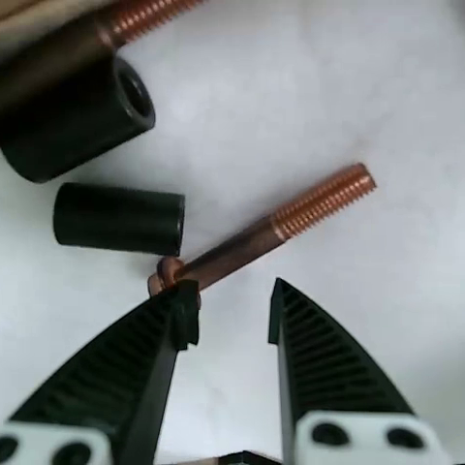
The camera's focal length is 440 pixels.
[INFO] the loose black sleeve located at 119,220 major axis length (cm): 3.6
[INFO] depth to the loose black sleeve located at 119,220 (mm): 122
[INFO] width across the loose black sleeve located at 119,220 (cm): 1.9
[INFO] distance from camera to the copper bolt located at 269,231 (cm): 13.5
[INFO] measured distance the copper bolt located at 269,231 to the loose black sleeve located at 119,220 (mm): 46
